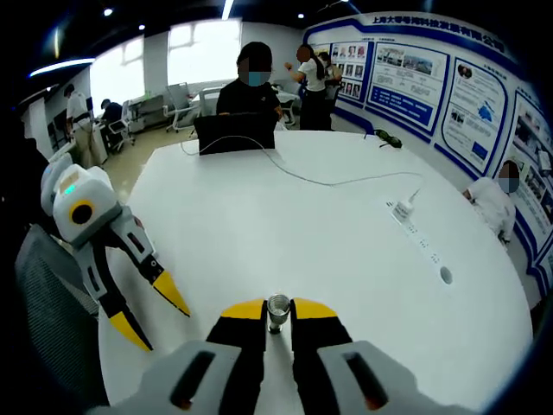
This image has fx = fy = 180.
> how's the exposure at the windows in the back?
blown out, nearly pure white
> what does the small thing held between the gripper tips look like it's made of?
shiny metal
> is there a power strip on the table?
yes, a white one on the right
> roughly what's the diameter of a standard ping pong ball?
40 mm
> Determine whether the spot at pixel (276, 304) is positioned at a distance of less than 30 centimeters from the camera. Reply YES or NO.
YES
